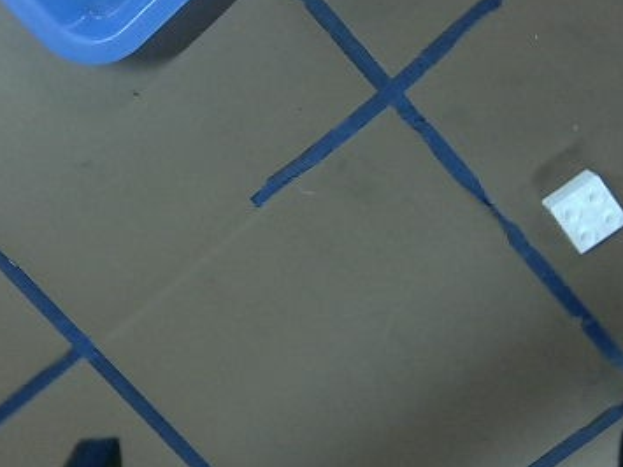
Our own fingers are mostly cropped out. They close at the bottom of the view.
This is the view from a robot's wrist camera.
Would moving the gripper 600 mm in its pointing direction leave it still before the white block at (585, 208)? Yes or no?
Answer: no
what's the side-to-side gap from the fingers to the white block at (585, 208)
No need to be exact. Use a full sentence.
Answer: The off-center distance of the white block at (585, 208) from the gripper centerline is 141 mm right.
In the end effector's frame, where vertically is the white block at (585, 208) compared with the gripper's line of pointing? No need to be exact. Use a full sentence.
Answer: In the end effector frame, the vertical misalignment between the approach axis and the white block at (585, 208) is 5 mm up.
